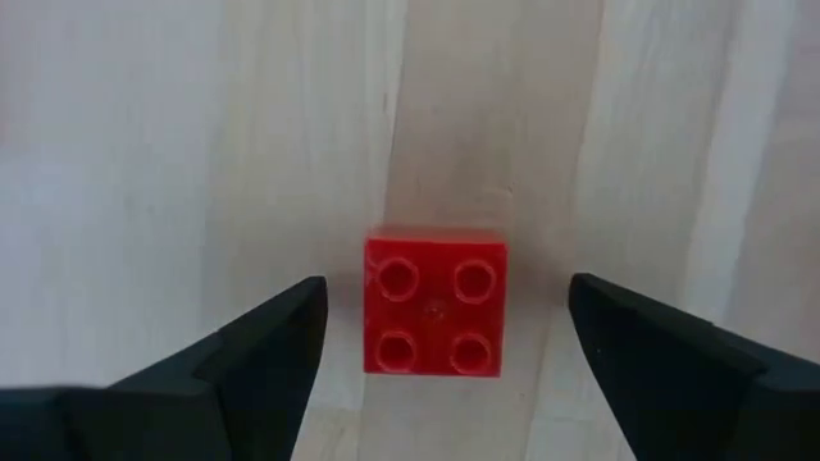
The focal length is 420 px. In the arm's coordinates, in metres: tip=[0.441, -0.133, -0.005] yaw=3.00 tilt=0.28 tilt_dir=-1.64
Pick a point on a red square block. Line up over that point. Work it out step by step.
Red square block: pixel (436, 304)
Going straight down, the gripper lands at: (447, 300)
Offset right in the picture: about -0.004 m
Offset up in the picture: about 0.004 m
Picture right, in the arm's axes = (cos(yaw), sin(yaw)) = (cos(3.00), sin(3.00)) = (-0.990, 0.141)
Picture up, in the arm's axes = (-sin(yaw), cos(yaw)) = (-0.141, -0.990)
Move = offset right * picture right + offset up * picture up = -0.004 * (-0.990, 0.141) + 0.004 * (-0.141, -0.990) = (0.003, -0.005) m
Goal = tip + move = (0.441, -0.133) + (0.003, -0.005) = (0.444, -0.138) m
Distance to move = sqrt(0.003^2 + (-0.005)^2) = 0.006 m
Already lined up (within 0.02 m)? 0.006 < 0.02, so yes
